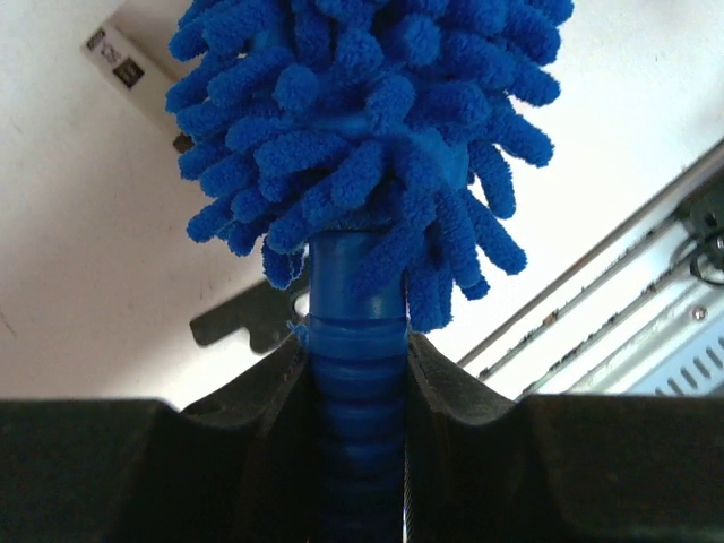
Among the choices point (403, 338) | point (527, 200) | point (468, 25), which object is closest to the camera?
point (468, 25)

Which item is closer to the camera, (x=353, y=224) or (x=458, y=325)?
(x=353, y=224)

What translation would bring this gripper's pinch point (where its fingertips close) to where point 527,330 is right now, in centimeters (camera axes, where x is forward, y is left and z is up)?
(15.3, -11.5, -2.3)

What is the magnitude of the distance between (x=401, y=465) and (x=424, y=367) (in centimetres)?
3.1

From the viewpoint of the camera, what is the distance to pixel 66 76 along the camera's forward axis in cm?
27.5

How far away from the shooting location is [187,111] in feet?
0.338

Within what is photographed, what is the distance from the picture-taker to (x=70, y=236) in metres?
0.286

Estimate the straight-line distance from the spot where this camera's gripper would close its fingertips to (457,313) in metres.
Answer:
0.163

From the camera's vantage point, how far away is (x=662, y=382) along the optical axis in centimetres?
30.7

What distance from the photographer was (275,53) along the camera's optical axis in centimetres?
9.6

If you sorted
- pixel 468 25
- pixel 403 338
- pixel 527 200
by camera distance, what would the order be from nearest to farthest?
pixel 468 25 → pixel 403 338 → pixel 527 200

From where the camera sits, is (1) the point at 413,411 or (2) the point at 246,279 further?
(2) the point at 246,279

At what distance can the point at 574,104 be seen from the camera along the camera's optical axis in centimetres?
28.5

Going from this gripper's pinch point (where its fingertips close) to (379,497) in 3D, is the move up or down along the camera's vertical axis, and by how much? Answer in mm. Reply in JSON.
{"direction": "down", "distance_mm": 37}

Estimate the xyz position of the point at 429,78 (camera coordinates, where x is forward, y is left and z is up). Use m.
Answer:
(0.093, -0.014, 0.040)

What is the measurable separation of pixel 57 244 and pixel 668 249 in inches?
16.03

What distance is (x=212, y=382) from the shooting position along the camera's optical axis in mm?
300

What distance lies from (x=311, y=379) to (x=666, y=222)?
0.966 feet

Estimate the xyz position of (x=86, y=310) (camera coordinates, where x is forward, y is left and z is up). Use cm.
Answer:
(29.2, 18.3, -2.6)

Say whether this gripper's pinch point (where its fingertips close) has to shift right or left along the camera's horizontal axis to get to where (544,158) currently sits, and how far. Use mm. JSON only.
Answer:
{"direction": "right", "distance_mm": 43}

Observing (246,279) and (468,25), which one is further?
(246,279)

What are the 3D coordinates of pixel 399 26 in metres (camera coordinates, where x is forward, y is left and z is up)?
(0.089, -0.008, 0.049)

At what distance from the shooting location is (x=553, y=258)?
0.297 meters

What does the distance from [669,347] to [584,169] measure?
0.138m

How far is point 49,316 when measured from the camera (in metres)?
0.292

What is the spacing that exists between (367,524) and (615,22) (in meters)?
0.323

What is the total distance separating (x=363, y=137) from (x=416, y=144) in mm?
11
